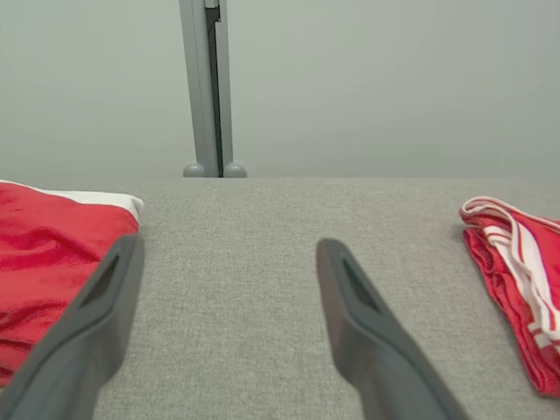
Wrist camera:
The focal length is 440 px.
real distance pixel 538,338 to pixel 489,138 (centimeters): 53.8
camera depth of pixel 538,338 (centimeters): 25.1
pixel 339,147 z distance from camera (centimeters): 73.8
